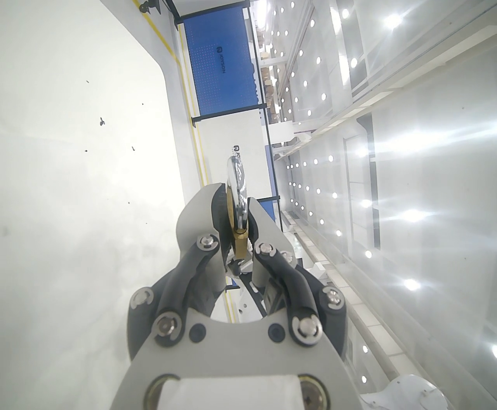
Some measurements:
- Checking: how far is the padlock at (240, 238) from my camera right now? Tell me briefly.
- The padlock at (240, 238) sits 11 centimeters from the camera.
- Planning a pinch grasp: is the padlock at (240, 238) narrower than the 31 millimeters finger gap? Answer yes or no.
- Yes
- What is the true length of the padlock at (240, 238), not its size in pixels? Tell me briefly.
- The longest visible dimension of the padlock at (240, 238) is 7 centimeters.
